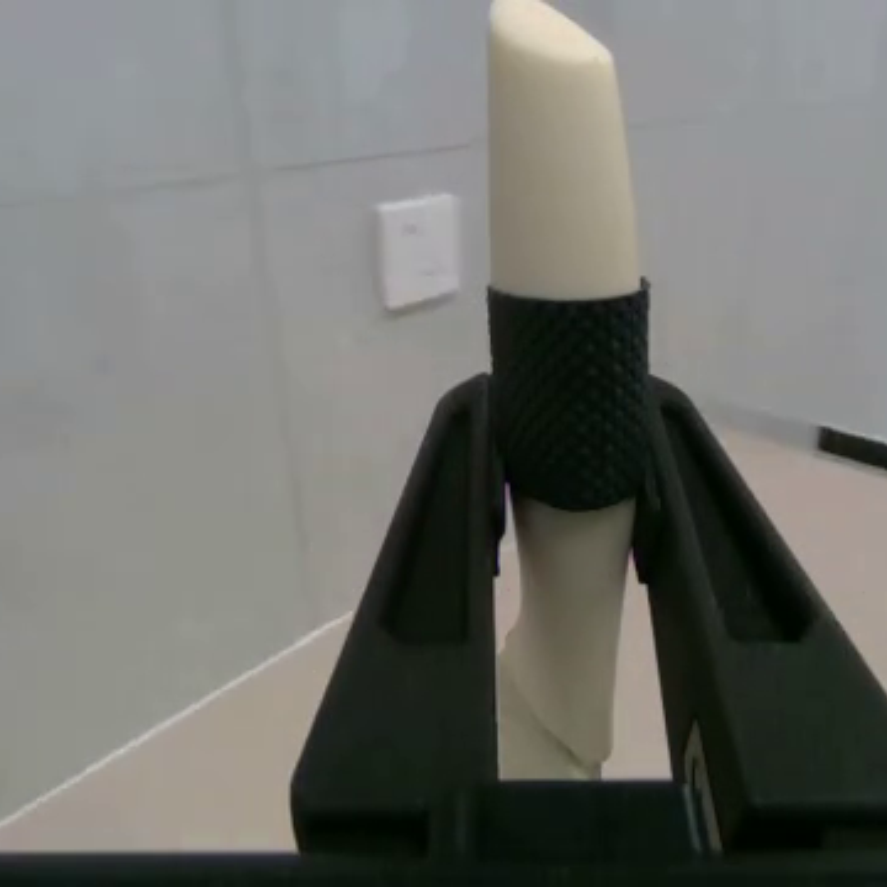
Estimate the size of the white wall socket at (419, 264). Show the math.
Physical size ≈ 8.2 cm
Edge pixels: (415, 199), (422, 302)
Size in pixels = sqrt((422 - 415)^2 + (302 - 199)^2) = 103 px
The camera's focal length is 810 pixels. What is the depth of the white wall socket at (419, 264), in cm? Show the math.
Distance from the camera = focal length * physical size / size in pixels = 810 * 8.2 / 103 = 64.5 cm
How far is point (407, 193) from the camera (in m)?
0.617
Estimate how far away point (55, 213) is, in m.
0.445
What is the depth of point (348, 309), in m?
0.618
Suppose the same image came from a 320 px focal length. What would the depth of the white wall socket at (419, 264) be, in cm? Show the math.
Distance from the camera = focal length * physical size / size in pixels = 320 * 8.2 / 103 = 25.5 cm
